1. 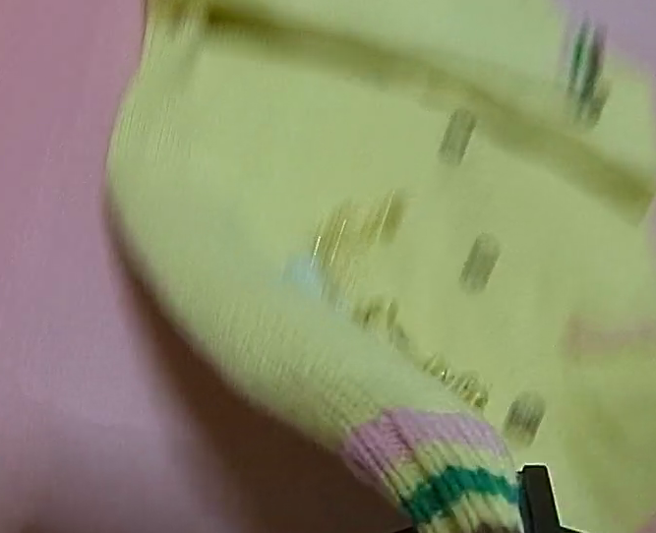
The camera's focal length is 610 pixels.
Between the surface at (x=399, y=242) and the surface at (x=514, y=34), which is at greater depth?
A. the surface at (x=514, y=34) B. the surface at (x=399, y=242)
A

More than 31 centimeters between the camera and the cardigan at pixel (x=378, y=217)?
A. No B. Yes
A

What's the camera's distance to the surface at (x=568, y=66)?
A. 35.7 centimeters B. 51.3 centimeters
A

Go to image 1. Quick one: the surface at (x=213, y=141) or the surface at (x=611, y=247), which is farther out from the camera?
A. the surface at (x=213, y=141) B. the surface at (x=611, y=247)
B

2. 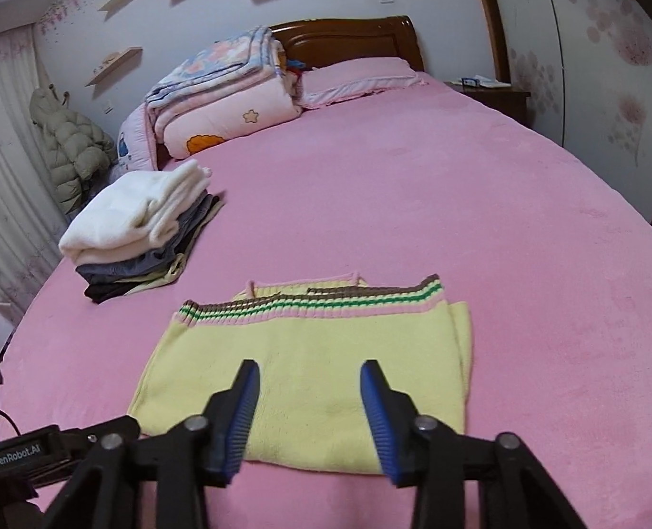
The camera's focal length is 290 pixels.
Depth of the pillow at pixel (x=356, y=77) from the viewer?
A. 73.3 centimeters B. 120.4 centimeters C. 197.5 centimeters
B

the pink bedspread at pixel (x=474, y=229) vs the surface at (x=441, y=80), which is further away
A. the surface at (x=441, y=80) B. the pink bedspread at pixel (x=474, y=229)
A

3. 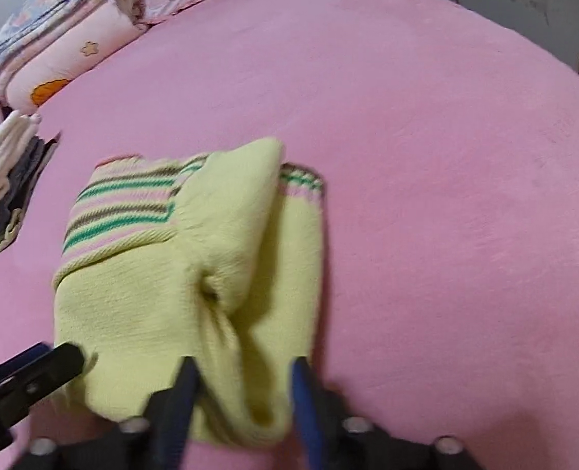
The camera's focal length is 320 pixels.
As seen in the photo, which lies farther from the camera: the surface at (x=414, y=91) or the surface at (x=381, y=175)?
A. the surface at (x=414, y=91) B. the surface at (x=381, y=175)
A

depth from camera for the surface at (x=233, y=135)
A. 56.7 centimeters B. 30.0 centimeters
B

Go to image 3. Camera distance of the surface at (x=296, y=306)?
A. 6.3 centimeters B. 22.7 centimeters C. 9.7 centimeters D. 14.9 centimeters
D

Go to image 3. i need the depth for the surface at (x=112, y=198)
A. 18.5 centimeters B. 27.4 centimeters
A

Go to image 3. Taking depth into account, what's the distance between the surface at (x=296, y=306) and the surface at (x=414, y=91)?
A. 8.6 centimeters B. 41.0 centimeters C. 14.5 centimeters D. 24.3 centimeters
D

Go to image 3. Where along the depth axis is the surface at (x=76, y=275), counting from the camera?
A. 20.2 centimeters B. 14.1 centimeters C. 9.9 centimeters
B

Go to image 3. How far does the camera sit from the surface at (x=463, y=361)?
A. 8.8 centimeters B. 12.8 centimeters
B

